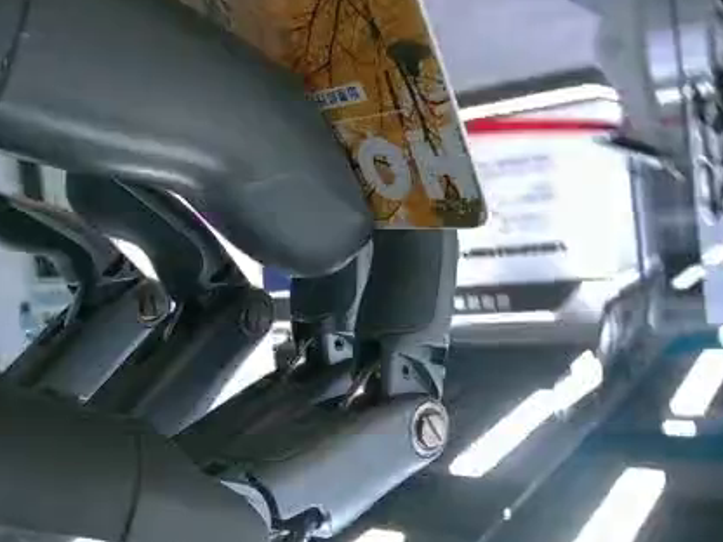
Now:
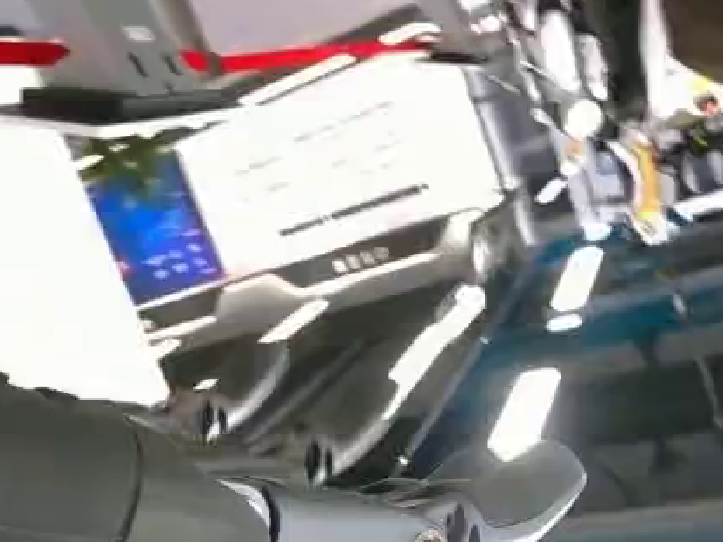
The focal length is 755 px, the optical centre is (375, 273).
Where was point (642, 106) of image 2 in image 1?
out of view
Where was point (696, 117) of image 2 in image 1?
out of view
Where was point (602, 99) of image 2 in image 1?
out of view
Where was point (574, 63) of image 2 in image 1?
out of view
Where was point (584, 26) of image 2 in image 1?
out of view
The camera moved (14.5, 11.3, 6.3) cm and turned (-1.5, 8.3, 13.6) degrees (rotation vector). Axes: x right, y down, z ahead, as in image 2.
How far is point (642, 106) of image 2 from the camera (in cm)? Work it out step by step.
Same point in image 1: out of view, so can't triangulate
Estimated depth ~ 186.4 cm
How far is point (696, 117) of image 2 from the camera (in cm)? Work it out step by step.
Same point in image 1: out of view, so can't triangulate
Estimated depth ~ 185.8 cm
